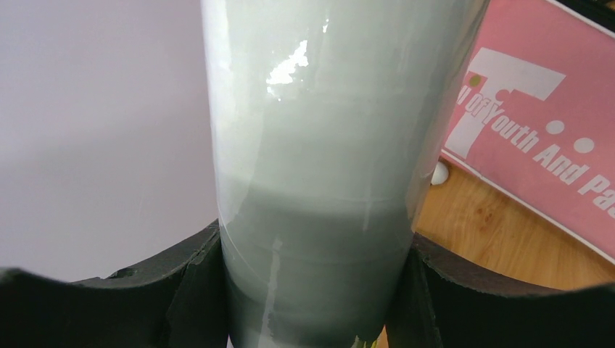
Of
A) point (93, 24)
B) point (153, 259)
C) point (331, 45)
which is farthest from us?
point (93, 24)

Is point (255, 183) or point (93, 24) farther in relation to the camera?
point (93, 24)

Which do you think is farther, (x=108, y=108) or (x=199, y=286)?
(x=108, y=108)

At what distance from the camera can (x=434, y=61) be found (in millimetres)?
60

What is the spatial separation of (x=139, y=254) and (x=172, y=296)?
63.3 cm

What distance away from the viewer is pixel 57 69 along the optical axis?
45.8 cm

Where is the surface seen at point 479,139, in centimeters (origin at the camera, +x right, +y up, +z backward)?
(15.6, 3.5, -29.2)

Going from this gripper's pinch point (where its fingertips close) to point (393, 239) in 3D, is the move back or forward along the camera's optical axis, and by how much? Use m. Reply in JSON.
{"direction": "back", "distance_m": 0.067}

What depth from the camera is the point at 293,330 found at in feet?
0.293

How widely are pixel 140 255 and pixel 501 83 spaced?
0.650m

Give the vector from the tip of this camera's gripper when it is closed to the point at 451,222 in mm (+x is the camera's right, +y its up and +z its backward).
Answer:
(155, -34, -198)

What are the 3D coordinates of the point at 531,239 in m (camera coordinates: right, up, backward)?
(0.200, -0.057, -0.284)

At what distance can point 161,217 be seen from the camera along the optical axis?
606 mm

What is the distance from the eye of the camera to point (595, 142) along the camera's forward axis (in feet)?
0.762

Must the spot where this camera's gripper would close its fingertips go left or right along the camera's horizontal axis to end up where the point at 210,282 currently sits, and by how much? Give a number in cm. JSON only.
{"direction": "left", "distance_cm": 3.0}

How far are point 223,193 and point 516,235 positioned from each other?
307 millimetres

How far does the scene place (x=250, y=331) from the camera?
0.098 m

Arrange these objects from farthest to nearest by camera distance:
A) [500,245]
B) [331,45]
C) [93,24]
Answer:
[93,24] → [500,245] → [331,45]

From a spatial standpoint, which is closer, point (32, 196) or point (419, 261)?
point (419, 261)

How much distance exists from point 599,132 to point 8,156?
706 mm

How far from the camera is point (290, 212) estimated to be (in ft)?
0.236

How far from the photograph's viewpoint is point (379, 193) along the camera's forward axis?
71mm

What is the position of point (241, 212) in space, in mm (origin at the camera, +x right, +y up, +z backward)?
(-18, -9, -78)

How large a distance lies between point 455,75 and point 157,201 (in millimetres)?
623

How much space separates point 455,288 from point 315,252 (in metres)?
0.032

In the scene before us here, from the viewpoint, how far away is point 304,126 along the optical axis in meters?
0.063

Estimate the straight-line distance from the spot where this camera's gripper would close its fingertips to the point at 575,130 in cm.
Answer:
23.1
